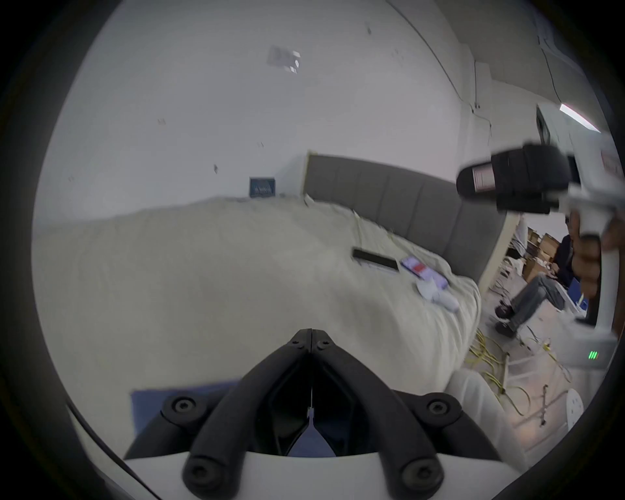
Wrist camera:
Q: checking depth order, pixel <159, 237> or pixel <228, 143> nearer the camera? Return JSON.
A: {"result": "pixel <159, 237>"}
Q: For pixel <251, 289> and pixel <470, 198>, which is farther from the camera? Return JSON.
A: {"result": "pixel <251, 289>"}
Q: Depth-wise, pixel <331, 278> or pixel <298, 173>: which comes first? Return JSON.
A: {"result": "pixel <331, 278>"}
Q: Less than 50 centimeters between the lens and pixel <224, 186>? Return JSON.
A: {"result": false}
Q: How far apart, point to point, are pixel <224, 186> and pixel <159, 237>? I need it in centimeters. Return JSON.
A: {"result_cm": 63.6}
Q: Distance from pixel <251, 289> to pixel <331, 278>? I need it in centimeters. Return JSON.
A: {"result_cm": 19.3}
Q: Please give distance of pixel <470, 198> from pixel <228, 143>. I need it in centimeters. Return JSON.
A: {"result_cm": 114.9}
